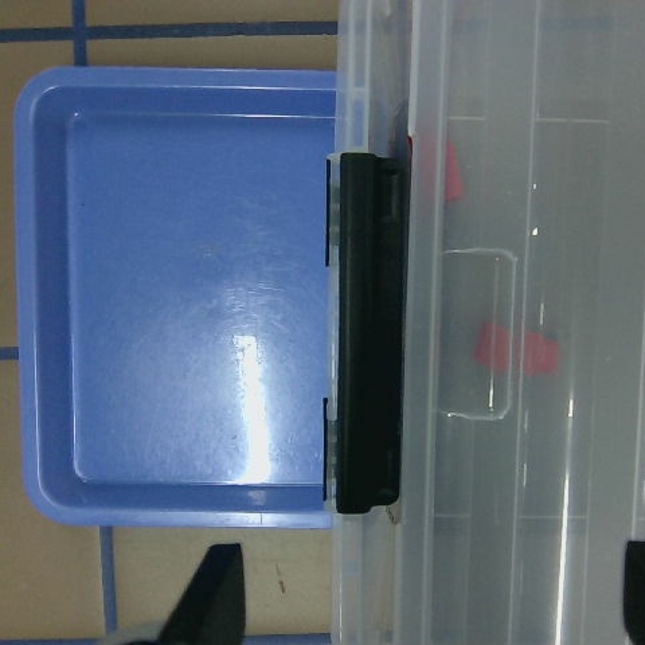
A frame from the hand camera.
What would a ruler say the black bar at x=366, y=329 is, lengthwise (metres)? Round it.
~0.18m
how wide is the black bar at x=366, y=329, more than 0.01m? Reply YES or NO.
YES
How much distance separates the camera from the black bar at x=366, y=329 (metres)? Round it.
~0.31m
